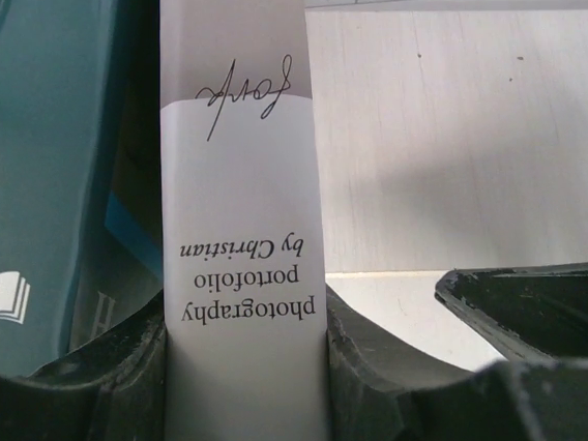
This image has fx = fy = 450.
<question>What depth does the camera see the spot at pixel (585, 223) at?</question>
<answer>30.5 cm</answer>
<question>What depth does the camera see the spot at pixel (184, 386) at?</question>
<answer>9.1 cm</answer>
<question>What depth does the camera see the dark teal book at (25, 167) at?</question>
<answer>9.9 cm</answer>
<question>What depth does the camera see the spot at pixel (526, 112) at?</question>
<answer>32.7 cm</answer>
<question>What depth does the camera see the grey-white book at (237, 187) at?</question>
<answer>10.0 cm</answer>
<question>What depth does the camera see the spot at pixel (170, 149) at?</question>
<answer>10.2 cm</answer>
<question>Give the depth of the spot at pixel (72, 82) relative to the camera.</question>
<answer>10.6 cm</answer>
